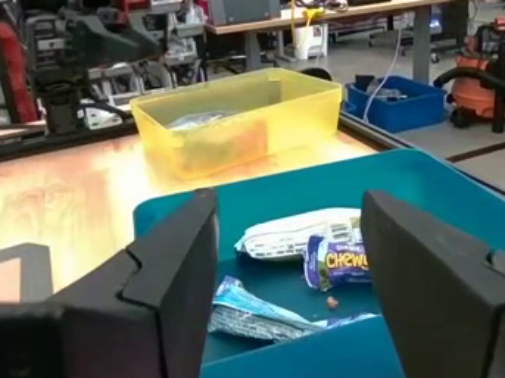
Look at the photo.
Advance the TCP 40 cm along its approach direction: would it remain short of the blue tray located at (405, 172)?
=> no
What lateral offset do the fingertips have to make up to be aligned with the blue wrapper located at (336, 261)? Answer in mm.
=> 59 mm right or so.
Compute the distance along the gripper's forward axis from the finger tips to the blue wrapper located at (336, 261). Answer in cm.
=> 21.0 cm or so.
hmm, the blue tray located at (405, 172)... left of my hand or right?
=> Right, I think.
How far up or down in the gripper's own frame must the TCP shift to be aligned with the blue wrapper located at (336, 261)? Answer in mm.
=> It's 170 mm down.
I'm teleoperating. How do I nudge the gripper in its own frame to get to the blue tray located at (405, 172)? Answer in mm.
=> It's 135 mm right, 137 mm down and 296 mm forward in the gripper's frame.
